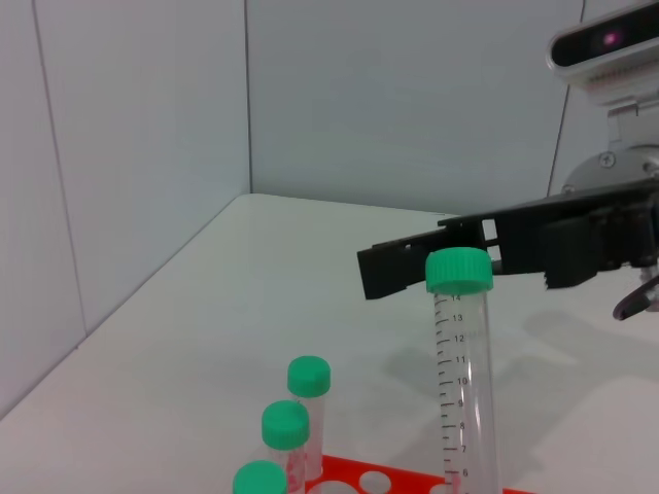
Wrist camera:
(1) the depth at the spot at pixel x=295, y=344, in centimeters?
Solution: 52 cm
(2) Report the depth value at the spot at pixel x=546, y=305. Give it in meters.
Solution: 0.60 m
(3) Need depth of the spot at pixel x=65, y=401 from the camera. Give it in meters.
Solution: 0.44 m
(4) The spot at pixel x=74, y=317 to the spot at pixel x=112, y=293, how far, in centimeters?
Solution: 5 cm
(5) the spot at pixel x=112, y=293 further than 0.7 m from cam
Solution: no
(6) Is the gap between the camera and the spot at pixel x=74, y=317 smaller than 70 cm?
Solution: yes
